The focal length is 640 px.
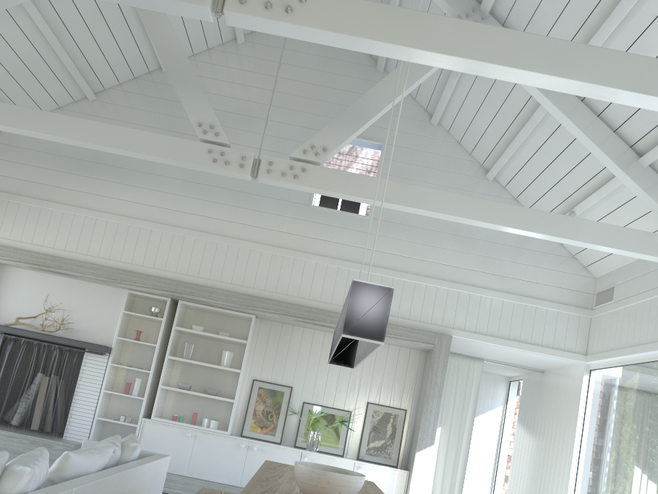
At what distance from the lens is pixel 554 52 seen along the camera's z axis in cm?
333

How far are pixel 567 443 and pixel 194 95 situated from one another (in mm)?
5757

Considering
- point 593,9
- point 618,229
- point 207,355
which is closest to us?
point 593,9

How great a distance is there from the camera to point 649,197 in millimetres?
5644

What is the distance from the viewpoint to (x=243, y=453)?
7.21 m

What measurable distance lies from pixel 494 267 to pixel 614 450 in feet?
8.12

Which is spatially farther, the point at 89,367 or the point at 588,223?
the point at 89,367

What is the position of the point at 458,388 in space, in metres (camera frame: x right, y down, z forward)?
(1.80, 1.97, 8.75)

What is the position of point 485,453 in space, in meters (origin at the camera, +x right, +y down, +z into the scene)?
(2.58, 3.40, 10.22)

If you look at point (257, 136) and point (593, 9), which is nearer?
point (593, 9)

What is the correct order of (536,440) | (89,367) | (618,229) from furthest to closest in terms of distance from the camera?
1. (536,440)
2. (89,367)
3. (618,229)

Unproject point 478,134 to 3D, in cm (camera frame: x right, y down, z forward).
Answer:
(176, -131, 771)

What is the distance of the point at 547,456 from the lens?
801 centimetres

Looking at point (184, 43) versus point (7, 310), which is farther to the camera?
point (184, 43)

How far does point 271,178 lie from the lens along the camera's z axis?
18.2ft

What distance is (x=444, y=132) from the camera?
8.23 m

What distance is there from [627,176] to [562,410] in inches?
137

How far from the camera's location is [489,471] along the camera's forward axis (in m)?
10.2

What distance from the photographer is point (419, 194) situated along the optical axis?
5.58m

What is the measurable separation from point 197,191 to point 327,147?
2782 mm

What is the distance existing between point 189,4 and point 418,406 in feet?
18.4

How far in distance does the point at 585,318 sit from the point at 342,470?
5.21 metres

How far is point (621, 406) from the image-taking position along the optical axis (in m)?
6.59
